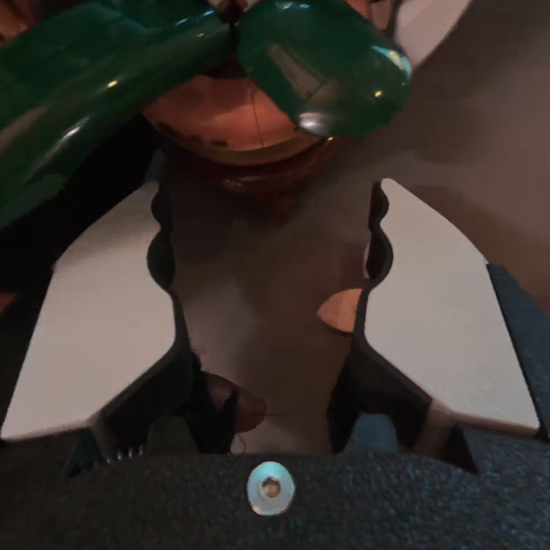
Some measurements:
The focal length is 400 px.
**Question:** Please tell me the depth of the point at [451, 402] as seen from the camera. Answer in a sentence.
**Answer:** The point at [451, 402] appears at a camera distance of 67 mm.

**Question:** How far is the point at [8, 320] from where the picture was taken? Tell me briefly.
**Answer:** The scene depth at the point at [8, 320] is 80 mm.

**Question:** distance between the point at [8, 320] and the point at [198, 266]? Answer in a sentence.
**Answer:** The point at [198, 266] lies at a distance from the point at [8, 320] of about 98 mm.

**Question:** Let me know the depth of the point at [198, 266]. Answer in a sentence.
**Answer:** By my estimate, the point at [198, 266] is 175 mm from the camera.

**Question:** How far away from the viewer does the point at [462, 62] sit? Tell me briefly.
**Answer:** The scene depth at the point at [462, 62] is 177 mm.

